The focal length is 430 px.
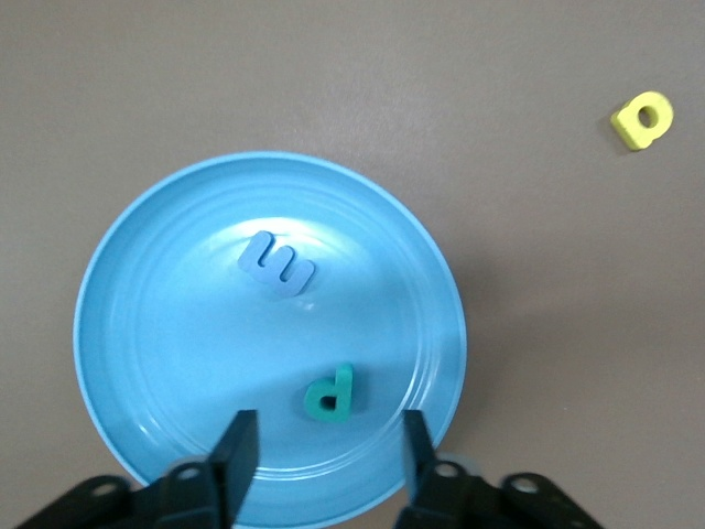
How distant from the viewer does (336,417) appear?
0.761 feet

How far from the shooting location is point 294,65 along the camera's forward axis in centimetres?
22.2

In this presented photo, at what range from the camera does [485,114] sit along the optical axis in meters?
0.225

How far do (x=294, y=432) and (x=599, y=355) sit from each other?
0.177 m

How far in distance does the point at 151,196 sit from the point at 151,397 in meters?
0.109

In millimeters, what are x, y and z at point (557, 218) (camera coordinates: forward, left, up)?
(231, -110, 27)

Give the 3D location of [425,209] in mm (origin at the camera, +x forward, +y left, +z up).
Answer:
(230, -38, 32)

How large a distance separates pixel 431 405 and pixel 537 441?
74 mm

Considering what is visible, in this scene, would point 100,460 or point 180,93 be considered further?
point 100,460

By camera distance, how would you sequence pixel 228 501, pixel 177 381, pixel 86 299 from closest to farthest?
pixel 228 501
pixel 86 299
pixel 177 381

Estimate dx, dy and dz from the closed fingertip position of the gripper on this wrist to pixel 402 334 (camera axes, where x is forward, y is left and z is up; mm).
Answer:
(65, -35, 27)

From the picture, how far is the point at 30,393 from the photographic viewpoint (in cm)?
24.3

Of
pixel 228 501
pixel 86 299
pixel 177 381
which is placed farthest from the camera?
pixel 177 381

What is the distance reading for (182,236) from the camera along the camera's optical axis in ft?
0.735

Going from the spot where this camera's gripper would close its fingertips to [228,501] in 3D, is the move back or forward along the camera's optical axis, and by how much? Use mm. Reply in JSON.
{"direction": "back", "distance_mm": 42}

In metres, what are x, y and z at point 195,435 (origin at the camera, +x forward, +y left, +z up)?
(0.238, 0.090, -0.093)

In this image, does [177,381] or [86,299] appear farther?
[177,381]

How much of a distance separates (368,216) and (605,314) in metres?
0.144

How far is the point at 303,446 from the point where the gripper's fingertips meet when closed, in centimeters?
8.6

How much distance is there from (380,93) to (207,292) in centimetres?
14.0

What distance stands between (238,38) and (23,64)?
114 millimetres

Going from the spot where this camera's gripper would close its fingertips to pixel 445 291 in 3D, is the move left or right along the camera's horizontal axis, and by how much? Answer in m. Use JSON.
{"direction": "right", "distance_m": 0.055}

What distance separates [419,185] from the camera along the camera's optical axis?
0.229 meters

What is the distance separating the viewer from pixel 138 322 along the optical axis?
0.228 metres

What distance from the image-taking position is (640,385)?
9.51 inches

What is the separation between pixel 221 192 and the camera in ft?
0.714

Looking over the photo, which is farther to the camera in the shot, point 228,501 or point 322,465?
point 322,465
